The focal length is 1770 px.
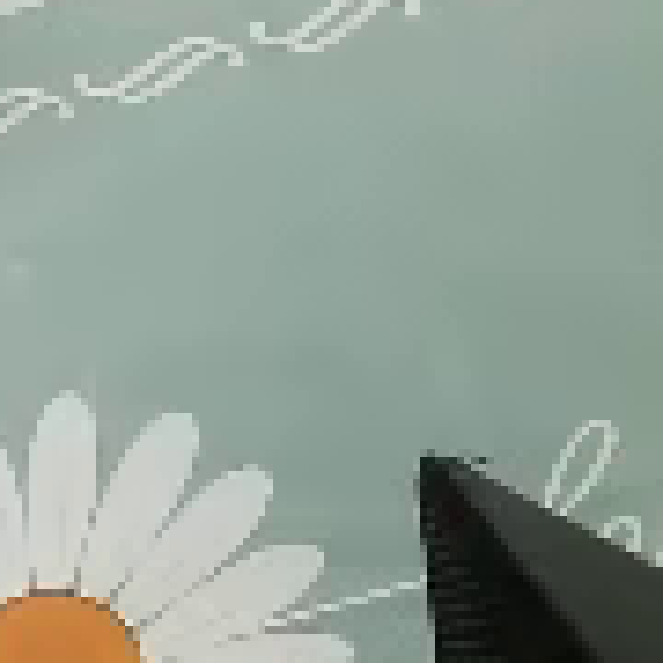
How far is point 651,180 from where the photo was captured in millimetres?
359

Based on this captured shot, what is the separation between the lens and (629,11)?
351mm

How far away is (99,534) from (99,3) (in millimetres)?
106

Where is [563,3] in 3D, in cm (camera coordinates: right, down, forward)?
(4.5, -6.4, 34.9)

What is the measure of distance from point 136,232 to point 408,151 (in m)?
0.056

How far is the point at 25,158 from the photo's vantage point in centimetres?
34.1

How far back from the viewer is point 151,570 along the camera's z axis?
0.359 metres

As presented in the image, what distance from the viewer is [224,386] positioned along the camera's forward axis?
355mm

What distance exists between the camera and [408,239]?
35.5 cm

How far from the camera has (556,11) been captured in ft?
1.146

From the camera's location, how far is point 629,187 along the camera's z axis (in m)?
0.359

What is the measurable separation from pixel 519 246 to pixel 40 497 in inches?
4.23

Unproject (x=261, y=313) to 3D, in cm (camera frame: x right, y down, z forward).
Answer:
(-1.4, -0.4, 35.4)

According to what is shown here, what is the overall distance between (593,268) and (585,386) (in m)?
0.024

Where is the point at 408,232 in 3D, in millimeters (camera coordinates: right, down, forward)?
(15, -20, 355)

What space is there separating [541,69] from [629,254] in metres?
0.041

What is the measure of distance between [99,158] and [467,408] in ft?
0.294

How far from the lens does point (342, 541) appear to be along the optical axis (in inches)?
14.34
